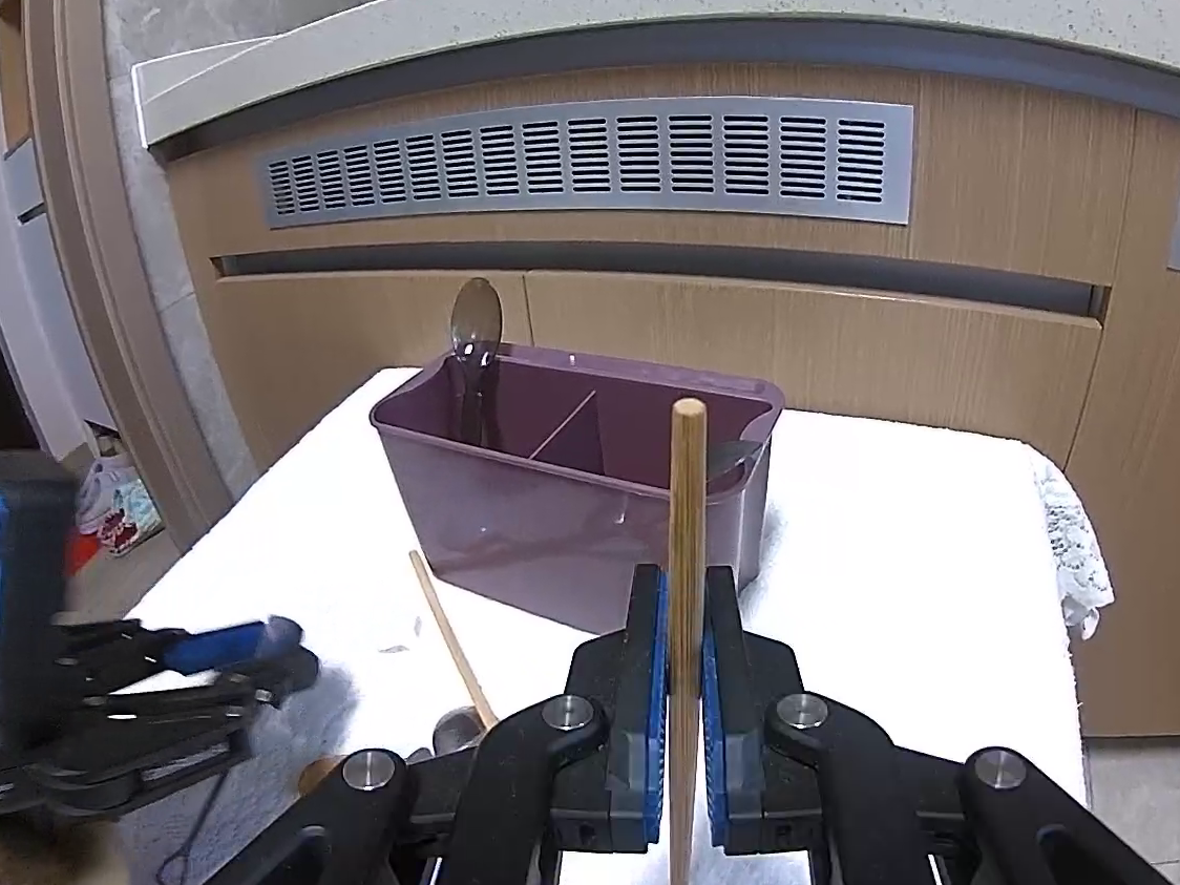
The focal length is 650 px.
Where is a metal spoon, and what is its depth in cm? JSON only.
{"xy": [477, 316], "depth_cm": 33.3}
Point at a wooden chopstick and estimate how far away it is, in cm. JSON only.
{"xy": [681, 771], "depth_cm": 11.5}
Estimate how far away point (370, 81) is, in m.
0.44
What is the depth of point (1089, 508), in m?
0.45
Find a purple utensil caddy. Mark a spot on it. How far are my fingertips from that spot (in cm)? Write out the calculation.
Where the fingertips would meet: pixel (686, 593), depth: about 12.9 cm
Purple utensil caddy: pixel (541, 520), depth: about 27.6 cm
Forward = object depth - fingertip depth = 27.6 - 12.9 = 14.7 cm
Right of the fingertips: about -6.2 cm
Down from the fingertips: about 0.9 cm
Straight-line distance = sqrt(forward^2 + right^2 + down^2) = sqrt(14.7^2 + (-6.2)^2 + 0.9^2) = 16.0 cm
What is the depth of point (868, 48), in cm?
34.4
